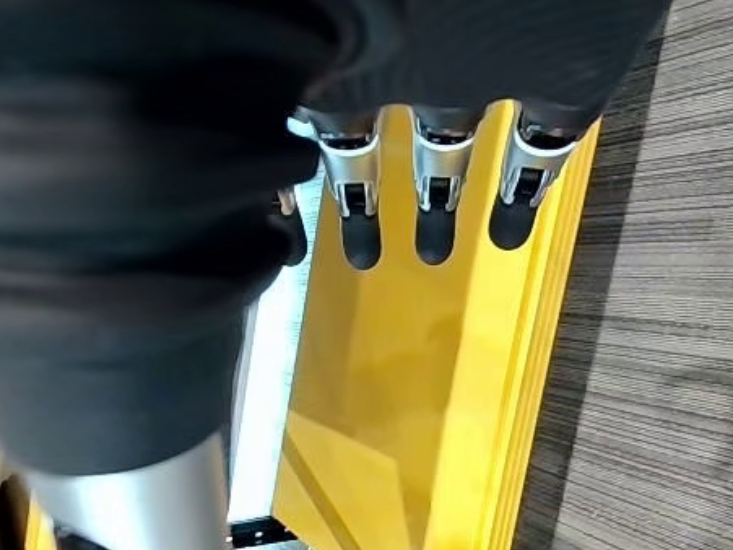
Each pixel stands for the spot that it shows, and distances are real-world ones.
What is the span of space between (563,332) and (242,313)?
63.3 centimetres

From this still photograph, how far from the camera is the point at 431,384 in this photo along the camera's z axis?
535 millimetres

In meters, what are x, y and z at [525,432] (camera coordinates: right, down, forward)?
(0.149, 0.146, 0.456)

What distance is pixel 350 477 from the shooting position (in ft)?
2.072

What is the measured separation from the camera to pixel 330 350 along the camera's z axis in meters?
0.712

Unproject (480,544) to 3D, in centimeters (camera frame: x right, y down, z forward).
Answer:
(10.7, 25.5, 45.2)

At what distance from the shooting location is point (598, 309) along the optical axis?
23.86 inches

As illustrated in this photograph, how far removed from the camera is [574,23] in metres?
0.069

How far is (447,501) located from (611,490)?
0.695 ft

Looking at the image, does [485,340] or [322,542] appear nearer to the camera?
[485,340]

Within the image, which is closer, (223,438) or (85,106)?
(85,106)

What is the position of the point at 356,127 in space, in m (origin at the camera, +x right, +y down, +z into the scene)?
(-0.002, -0.036, 0.134)

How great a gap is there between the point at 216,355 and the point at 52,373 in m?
0.017

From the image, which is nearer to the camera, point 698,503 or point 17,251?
point 17,251

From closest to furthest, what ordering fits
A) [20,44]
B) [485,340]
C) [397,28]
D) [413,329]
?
[20,44], [397,28], [485,340], [413,329]

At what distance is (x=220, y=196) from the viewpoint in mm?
58

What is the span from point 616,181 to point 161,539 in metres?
0.656

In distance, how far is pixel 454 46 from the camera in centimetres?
7.2

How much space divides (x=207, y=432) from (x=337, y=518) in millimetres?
644

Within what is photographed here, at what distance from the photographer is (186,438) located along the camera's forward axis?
69 mm

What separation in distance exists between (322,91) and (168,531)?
6.8 centimetres

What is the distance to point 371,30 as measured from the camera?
2.60 inches

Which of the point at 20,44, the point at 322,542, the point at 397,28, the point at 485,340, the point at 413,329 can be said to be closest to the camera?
the point at 20,44
